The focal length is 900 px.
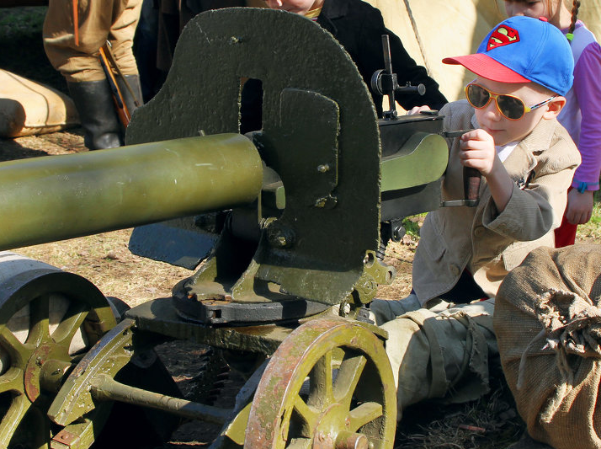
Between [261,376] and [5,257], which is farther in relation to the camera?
[5,257]

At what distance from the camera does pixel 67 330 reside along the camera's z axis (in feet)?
9.60

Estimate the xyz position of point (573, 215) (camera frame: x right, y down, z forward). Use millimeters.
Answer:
(1128, -39, 3816)

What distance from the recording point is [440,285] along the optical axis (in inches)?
128

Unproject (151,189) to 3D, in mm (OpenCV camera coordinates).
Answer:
(-374, -86, 2239)

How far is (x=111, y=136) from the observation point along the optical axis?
6.42 m

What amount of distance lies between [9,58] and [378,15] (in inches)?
254

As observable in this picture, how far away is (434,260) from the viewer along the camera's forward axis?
3.25m

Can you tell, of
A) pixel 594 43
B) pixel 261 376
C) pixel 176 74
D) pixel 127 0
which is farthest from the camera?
pixel 127 0

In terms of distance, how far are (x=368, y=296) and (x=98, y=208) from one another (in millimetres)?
799

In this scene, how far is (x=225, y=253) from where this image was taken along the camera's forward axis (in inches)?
106

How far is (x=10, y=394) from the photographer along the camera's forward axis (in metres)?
2.87

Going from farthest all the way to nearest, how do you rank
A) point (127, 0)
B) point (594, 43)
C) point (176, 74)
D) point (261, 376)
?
point (127, 0), point (594, 43), point (176, 74), point (261, 376)

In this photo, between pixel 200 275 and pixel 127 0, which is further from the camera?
pixel 127 0

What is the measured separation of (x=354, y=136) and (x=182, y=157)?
46cm

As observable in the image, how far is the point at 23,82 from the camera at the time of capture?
7425 mm

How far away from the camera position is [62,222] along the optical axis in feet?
6.93

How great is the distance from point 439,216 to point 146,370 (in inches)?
45.3

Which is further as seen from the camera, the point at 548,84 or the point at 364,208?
the point at 548,84

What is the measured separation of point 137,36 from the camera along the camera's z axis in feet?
23.4

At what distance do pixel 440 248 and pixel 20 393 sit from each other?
1503 mm

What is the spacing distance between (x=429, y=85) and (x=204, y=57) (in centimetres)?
115

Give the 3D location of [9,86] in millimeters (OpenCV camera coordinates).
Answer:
(-2400, -1139, 7304)
